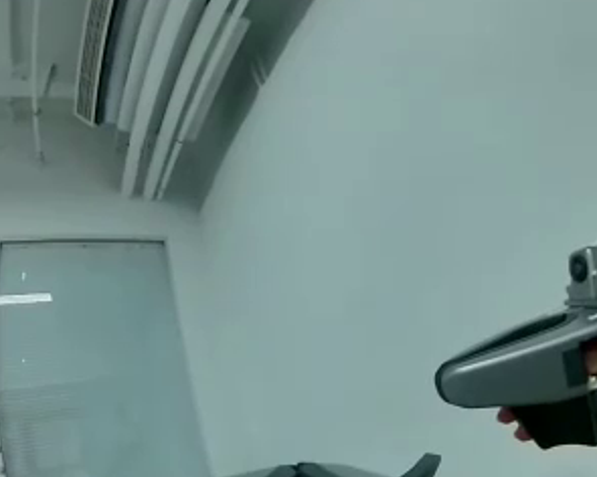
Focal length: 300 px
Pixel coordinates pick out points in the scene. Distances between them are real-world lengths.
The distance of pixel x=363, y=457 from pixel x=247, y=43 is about 2.70m.
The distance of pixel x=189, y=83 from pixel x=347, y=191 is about 1.23m.
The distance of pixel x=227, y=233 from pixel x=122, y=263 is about 0.81m.
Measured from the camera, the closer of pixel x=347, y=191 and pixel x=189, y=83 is pixel x=347, y=191.
